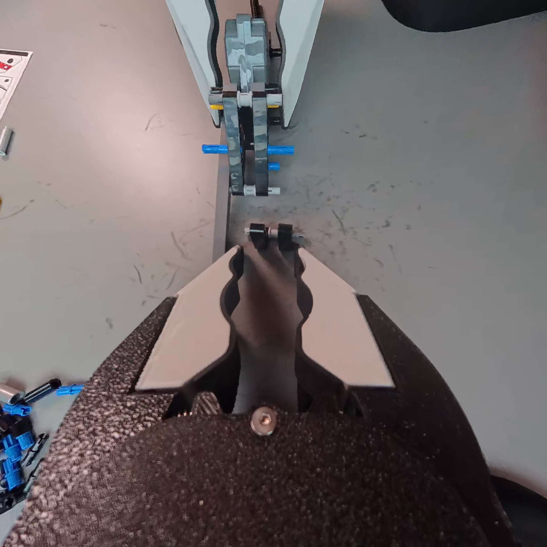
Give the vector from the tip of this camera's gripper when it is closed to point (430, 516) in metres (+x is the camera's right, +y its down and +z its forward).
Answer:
(0.027, 0.056, -0.113)

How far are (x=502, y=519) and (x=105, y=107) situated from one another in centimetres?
29.6

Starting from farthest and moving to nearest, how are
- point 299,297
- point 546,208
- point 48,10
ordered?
point 48,10 → point 546,208 → point 299,297

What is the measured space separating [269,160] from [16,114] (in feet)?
0.72

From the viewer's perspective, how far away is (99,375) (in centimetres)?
6.8

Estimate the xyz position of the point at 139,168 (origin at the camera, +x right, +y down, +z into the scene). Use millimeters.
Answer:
(-102, -80, 175)

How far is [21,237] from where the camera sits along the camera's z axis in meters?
0.17

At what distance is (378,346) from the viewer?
0.07m

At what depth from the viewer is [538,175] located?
158 mm

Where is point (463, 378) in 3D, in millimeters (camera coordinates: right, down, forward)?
(110, 61, 133)

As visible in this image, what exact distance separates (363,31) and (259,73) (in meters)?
0.13

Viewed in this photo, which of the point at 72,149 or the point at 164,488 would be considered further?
the point at 72,149

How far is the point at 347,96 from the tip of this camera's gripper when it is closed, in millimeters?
141

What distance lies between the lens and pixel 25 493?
0.415ft

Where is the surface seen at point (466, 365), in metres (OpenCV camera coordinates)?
(0.113, 0.054, 0.134)

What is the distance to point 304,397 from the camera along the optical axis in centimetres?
13.4

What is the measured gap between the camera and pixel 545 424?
12.5 centimetres

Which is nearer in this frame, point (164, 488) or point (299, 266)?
point (164, 488)

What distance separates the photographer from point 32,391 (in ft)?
0.45

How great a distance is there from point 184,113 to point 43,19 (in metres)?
0.18

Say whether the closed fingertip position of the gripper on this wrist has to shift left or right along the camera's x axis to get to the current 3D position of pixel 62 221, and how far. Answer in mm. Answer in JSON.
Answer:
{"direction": "left", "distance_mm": 155}

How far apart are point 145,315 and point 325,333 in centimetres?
12.4

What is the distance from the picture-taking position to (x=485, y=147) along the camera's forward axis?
16.5cm

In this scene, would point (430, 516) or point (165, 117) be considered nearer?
point (430, 516)

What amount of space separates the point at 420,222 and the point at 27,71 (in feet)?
1.15

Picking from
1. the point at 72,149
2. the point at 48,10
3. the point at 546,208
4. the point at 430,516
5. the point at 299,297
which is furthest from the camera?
the point at 48,10

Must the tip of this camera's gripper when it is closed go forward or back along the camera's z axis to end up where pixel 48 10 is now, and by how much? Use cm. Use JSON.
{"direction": "forward", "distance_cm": 6.5}
